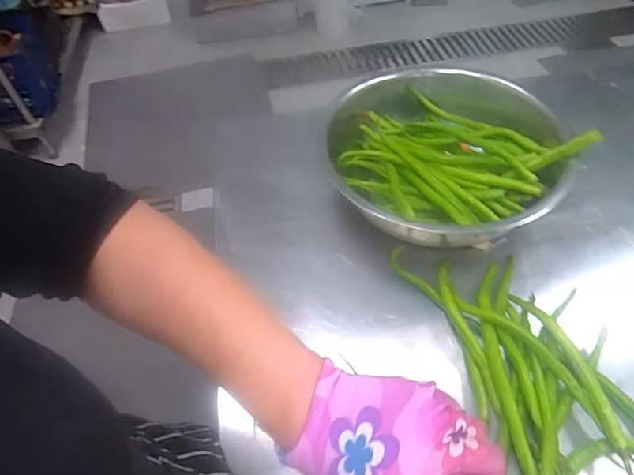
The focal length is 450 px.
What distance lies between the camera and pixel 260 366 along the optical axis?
0.960ft

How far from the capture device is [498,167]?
0.66 m

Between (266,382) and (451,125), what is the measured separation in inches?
23.47

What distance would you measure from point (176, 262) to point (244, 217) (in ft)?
1.46

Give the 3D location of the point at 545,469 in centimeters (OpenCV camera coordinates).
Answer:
(22.2, 22.6, 42.4)

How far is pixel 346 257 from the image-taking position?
2.249ft

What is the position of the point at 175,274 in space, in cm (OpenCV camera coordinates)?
(-9.4, 2.4, 30.8)

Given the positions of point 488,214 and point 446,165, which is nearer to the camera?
point 488,214

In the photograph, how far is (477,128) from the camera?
0.73 m

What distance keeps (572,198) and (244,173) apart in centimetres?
56.1

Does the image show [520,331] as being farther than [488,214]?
No

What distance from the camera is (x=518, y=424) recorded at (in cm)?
46.7

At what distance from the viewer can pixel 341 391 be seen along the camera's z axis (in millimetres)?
278

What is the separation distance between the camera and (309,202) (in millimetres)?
754

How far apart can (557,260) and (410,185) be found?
9.78 inches

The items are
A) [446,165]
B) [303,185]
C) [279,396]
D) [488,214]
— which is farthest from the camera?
[303,185]

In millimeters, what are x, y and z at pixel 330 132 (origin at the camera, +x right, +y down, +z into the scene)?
(25, -194, 827)

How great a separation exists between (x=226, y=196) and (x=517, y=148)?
1.588ft

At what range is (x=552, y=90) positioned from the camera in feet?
3.19

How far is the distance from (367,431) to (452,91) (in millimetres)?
716

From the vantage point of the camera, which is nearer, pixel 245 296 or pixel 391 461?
pixel 391 461

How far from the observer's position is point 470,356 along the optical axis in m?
0.55

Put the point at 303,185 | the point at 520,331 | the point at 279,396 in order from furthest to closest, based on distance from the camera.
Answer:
the point at 303,185 → the point at 520,331 → the point at 279,396
